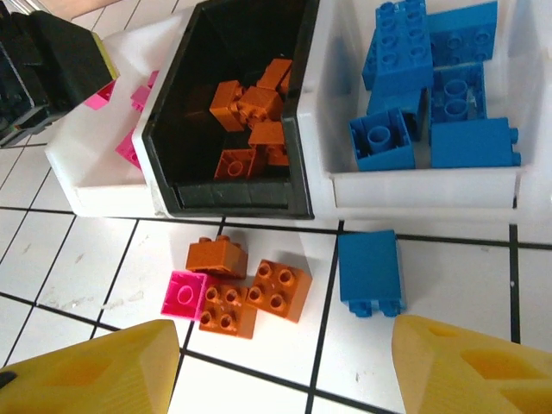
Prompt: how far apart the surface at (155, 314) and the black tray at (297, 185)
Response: 16.0 cm.

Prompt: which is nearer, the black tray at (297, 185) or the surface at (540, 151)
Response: The surface at (540, 151).

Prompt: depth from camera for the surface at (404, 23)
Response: 21.7 cm.

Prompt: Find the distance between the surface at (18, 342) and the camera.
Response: 32.3 cm.

